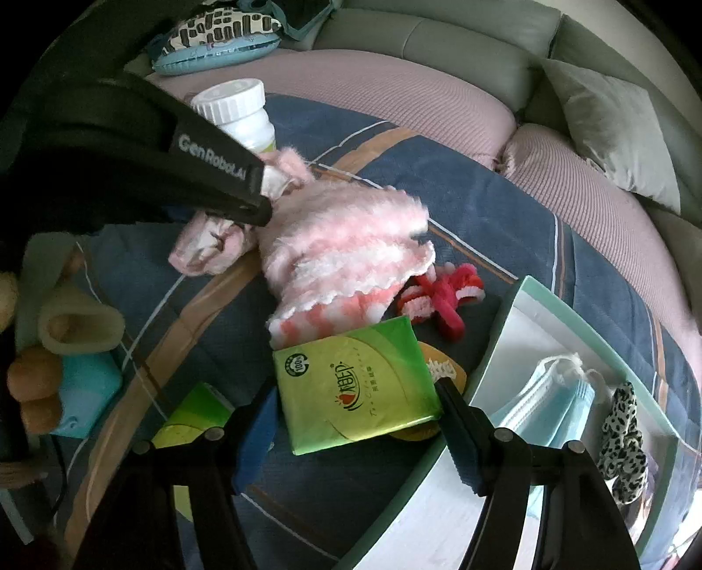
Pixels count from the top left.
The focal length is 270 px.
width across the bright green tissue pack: 6.1 centimetres
